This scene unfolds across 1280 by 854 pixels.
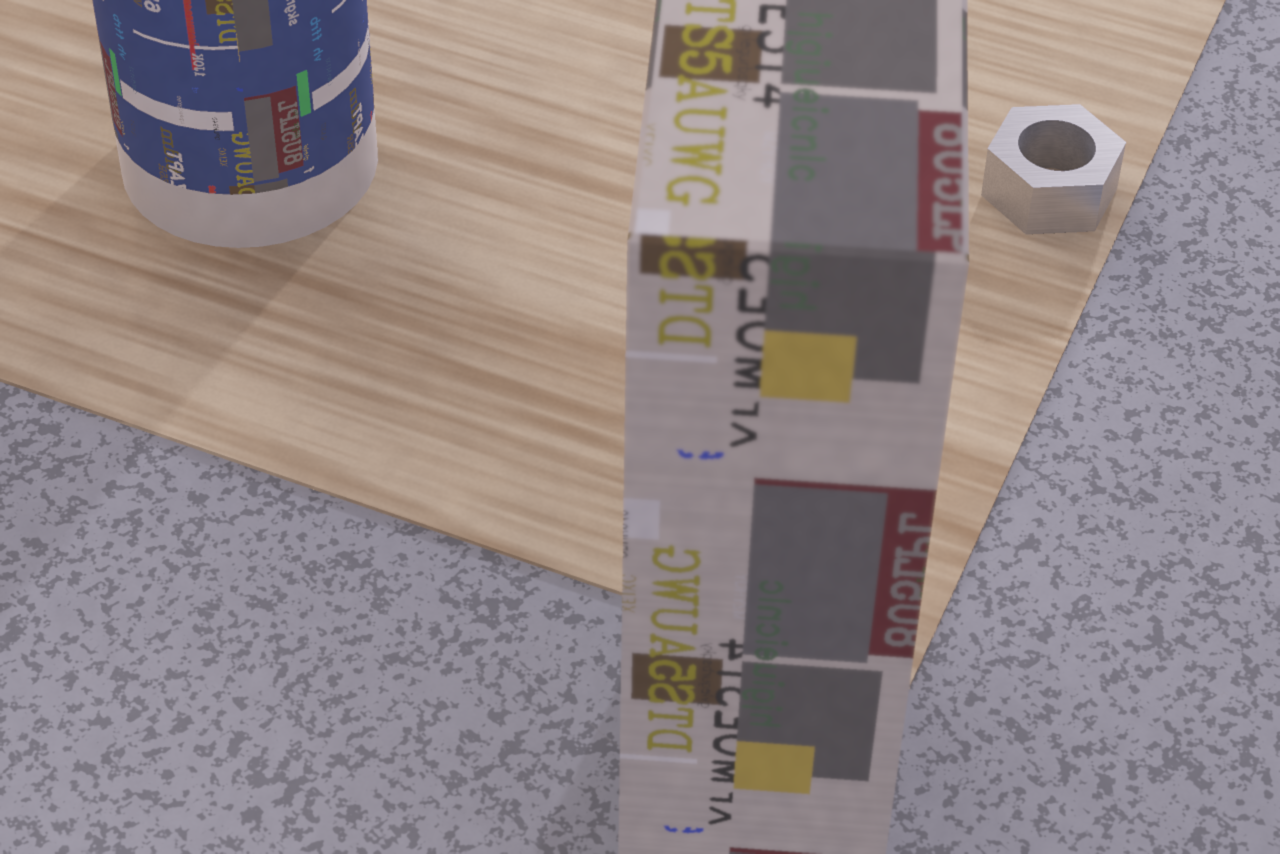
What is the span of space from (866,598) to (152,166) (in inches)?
9.80

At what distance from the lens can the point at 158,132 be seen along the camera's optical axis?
553 millimetres

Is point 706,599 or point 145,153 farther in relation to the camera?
point 145,153

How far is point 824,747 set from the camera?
0.389m

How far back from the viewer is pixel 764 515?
0.353 metres

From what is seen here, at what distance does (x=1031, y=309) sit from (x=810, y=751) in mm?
195

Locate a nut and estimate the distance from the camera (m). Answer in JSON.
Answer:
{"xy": [1059, 149], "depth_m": 0.588}

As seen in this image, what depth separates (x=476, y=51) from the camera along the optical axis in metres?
0.616

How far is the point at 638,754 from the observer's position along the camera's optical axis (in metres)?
0.393

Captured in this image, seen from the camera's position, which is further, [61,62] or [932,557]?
[61,62]

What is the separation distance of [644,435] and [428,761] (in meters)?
0.156

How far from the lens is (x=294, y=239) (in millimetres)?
573

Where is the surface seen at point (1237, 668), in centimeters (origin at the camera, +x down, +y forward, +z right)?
(4.4, 50.0, 10.9)

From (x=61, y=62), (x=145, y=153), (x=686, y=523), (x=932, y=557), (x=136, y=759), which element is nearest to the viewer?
(x=686, y=523)

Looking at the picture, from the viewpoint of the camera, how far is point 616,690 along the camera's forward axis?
0.495 metres

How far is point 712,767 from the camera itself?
1.294ft

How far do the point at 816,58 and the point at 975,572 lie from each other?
0.631 ft

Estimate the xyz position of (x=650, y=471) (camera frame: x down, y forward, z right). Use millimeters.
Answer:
(6, 349, 1)
